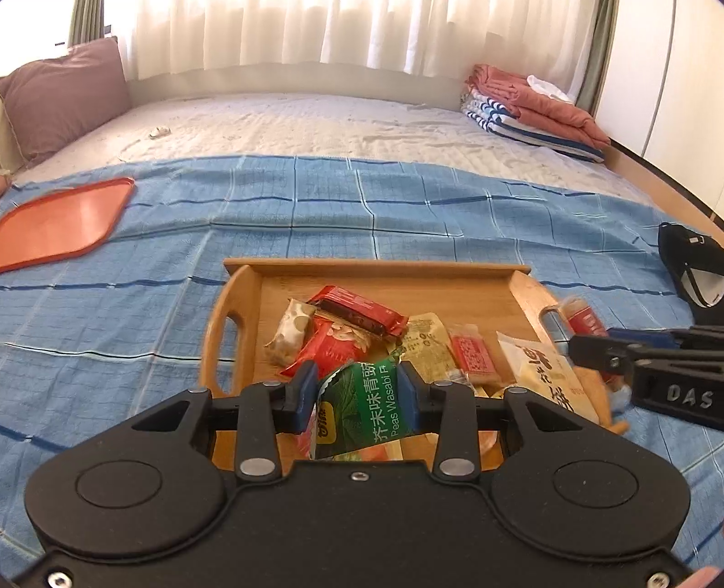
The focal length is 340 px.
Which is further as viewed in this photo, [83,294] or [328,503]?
[83,294]

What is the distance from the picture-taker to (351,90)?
1233 mm

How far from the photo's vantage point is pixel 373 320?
30.3 cm

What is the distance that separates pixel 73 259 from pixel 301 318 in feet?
1.156

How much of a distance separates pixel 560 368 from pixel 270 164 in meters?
0.564

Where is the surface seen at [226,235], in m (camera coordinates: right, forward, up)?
(-0.171, 0.401, 0.073)

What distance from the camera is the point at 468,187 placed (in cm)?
54.0

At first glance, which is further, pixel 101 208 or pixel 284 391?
pixel 101 208

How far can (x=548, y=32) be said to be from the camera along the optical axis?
1.039m

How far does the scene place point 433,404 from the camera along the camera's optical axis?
0.098m

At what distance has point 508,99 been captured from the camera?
0.990m

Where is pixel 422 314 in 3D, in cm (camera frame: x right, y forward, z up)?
(6.0, 33.6, -2.1)

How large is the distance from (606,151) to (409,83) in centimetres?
90.5

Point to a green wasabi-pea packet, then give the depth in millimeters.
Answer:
[362, 409], 135 millimeters

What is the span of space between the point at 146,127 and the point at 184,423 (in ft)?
3.700

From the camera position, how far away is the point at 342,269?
1.191 feet

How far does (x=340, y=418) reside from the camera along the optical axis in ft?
0.436

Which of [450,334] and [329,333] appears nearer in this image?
[329,333]
